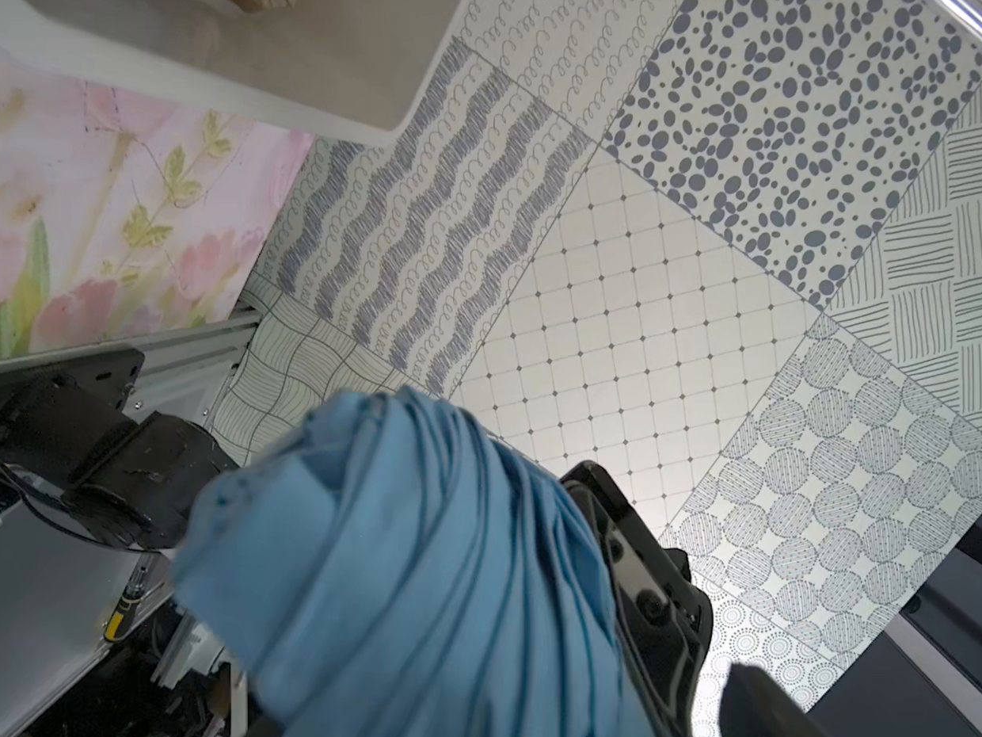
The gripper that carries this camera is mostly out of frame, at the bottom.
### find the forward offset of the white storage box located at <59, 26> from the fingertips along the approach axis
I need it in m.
0.091

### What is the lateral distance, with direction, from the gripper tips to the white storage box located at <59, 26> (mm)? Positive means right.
-114

